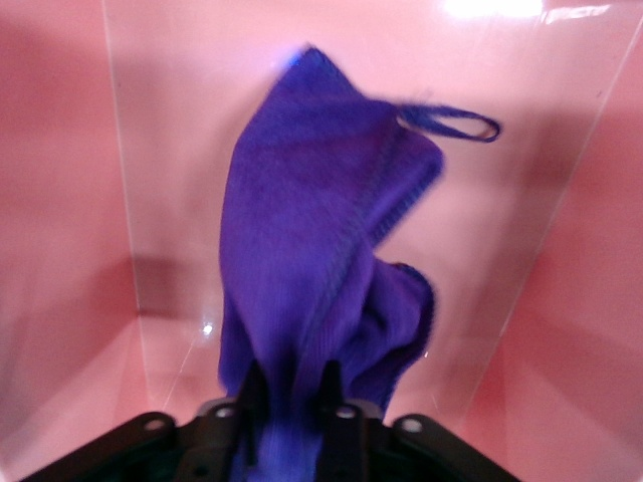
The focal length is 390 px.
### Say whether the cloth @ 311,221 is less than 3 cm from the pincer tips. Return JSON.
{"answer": false}

